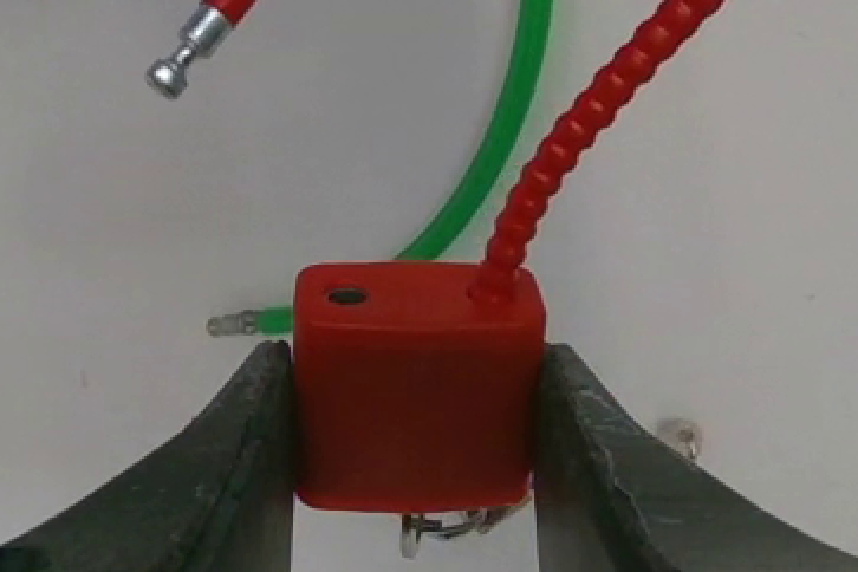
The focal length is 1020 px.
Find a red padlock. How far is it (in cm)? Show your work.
Pixel: (414, 358)
Edge pixels: (419, 263), (419, 511)
Size in pixels = 511 - 263 = 248 px
Physical size ~ 3.5 cm
Distance from the camera = focal length * physical size / size in pixels = 1020 * 3.5 / 248 = 14.4 cm
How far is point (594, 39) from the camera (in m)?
0.362
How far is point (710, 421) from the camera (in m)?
0.357
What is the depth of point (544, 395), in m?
0.126
